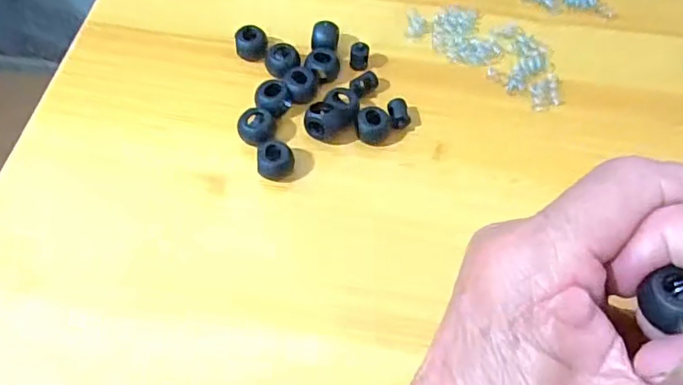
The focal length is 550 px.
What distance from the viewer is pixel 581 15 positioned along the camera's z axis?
0.310 meters

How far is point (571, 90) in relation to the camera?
0.282 meters

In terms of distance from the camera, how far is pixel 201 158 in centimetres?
25.5

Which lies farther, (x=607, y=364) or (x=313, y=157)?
(x=313, y=157)

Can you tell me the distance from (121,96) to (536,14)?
22.7 cm

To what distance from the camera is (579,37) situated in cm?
30.2

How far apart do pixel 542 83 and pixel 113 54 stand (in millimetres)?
220

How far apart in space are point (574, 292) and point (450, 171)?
0.137 m

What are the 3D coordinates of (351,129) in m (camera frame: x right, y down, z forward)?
(0.005, -0.030, 0.260)

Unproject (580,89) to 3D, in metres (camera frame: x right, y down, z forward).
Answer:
(0.122, -0.053, 0.282)

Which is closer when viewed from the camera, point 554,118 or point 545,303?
point 545,303

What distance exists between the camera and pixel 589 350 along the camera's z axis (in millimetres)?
122

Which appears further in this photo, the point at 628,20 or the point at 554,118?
the point at 628,20

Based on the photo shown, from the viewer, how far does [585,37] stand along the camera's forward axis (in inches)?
11.89

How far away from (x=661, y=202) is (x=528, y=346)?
0.153 feet

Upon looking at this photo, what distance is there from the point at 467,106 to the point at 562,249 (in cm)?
16.1

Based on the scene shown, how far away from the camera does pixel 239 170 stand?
253 millimetres

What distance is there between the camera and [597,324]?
12.3 centimetres

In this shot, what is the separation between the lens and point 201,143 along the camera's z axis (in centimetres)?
26.0

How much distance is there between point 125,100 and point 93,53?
0.037 m

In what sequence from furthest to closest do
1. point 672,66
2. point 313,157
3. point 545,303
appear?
1. point 672,66
2. point 313,157
3. point 545,303

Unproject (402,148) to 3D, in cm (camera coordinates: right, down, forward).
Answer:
(2.9, -2.1, 26.2)

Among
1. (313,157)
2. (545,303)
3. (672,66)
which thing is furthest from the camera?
(672,66)
